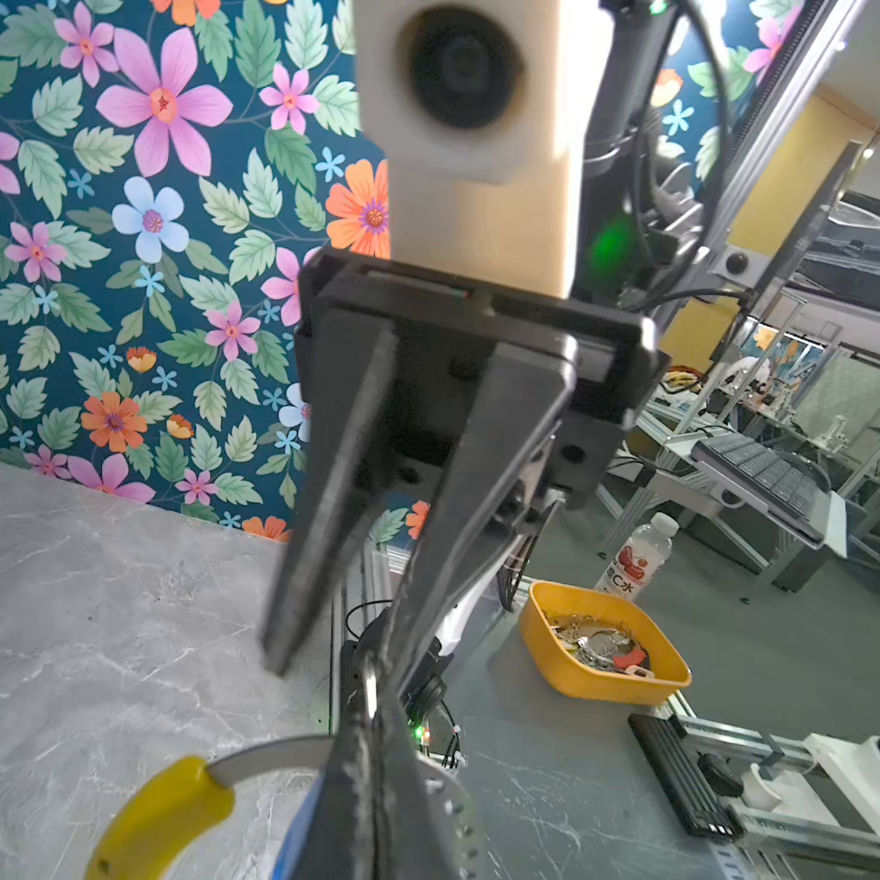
Q1. What's the minimum gripper opening that fits around the yellow bin (centimeters)? A rough figure will do.
A1. 26cm.

Q2. How far into the scene is the bottle, counting from the camera (centimeters)? A rough figure will do.
A2. 86cm.

